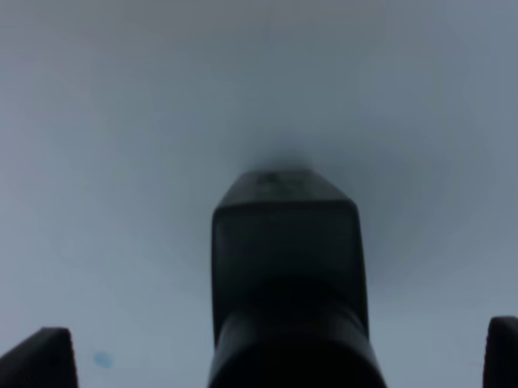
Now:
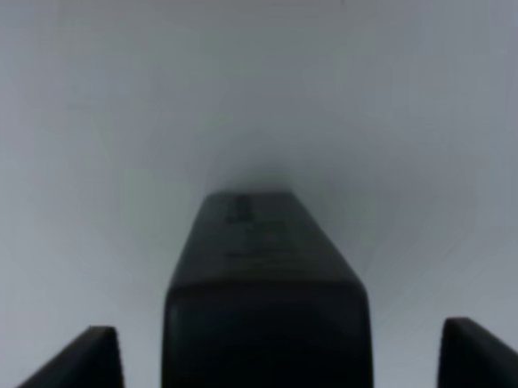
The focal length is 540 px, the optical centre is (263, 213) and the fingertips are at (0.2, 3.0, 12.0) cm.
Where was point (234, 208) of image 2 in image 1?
[263, 177]
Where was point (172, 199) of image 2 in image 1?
[209, 180]
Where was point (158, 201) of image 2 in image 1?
[198, 182]
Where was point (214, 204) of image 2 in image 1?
[246, 177]
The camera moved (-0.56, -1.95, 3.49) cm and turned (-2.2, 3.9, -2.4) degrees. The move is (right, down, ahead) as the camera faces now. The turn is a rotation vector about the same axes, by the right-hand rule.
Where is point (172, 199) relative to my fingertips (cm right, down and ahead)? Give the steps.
In image 1: (209, 180)
Lens distortion: small
With the camera's turn undone = (209, 180) rotated by (2.2, -3.9, 2.4) degrees = (173, 156)
Parallax in y = 156 − 199 = -43 px
Pixels from centre = 156 − 213 = -57 px
Depth = (focal length × move down − pixels from centre × move ahead) ÷ parallax = (540 × (-1.95) − (-57) × 3.49) ÷ (-43) = (-1053 − (-198.93)) ÷ (-43) = -854.07 ÷ (-43) = 19.9 cm
Right of the camera = (x − centre x) × depth ÷ focal length = (172 − 263) × 19.9 ÷ 540 = -3.4 cm
Down from the camera = (y − centre y) × depth ÷ focal length = (199 − 213) × 19.9 ÷ 540 = -0.5 cm
Offset = (right, down, depth) − fingertips = (-3.4, -0.5, 19.9) − (0.2, 3.0, 12.0) = (-3.6, -3.5, 7.9) cm
Is that point where the fingertips would close? no
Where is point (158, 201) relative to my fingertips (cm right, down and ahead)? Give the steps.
In image 1: (198, 182)
Lens distortion: small
With the camera's turn undone = (198, 182) rotated by (2.2, -3.9, 2.4) degrees = (162, 157)
Parallax in y = 157 − 201 = -44 px
Pixels from centre = 157 − 213 = -56 px
Depth = (focal length × move down − pixels from centre × move ahead) ÷ parallax = (540 × (-1.95) − (-56) × 3.49) ÷ (-44) = (-1053 − (-195.44)) ÷ (-44) = -857.56 ÷ (-44) = 19.5 cm
Right of the camera = (x − centre x) × depth ÷ focal length = (158 − 263) × 19.5 ÷ 540 = -3.8 cm
Down from the camera = (y − centre y) × depth ÷ focal length = (201 − 213) × 19.5 ÷ 540 = -0.4 cm
Offset = (right, down, depth) − fingertips = (-3.8, -0.4, 19.5) − (0.2, 3.0, 12.0) = (-4.0, -3.4, 7.5) cm
Is that point where the fingertips would close? no
